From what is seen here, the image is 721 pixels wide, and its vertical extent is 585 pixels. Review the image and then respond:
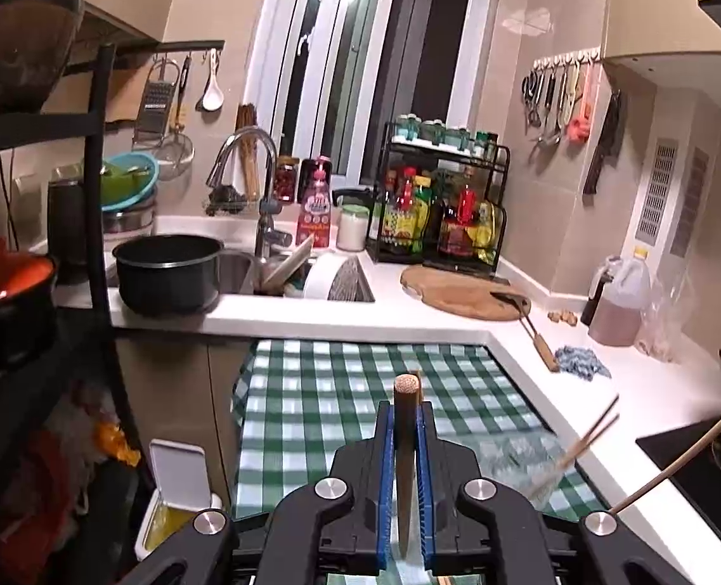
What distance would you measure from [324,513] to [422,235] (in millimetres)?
1161

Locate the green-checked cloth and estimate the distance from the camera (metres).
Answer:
(342, 383), 0.653 metres

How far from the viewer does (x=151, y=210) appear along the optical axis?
3.485 ft

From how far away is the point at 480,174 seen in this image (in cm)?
122.5

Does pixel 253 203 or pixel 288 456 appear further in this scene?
pixel 253 203

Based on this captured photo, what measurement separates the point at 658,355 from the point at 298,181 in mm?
1168

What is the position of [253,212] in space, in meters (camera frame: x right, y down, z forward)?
(-0.323, -0.240, 1.130)

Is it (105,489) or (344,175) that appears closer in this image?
(105,489)

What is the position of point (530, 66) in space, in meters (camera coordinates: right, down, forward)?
(0.524, -0.750, 1.027)

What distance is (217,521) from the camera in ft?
0.21

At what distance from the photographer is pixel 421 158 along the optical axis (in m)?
1.18

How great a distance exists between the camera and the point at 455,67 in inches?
46.87

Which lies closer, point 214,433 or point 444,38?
point 214,433

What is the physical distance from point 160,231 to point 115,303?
0.54 meters

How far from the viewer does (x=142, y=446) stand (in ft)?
2.60

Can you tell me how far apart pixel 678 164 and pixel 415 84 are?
0.88 metres

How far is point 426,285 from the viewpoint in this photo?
0.97 meters

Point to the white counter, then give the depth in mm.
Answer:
(647, 397), 590 mm

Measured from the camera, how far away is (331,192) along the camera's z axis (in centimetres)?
128.2

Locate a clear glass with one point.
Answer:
(545, 480)
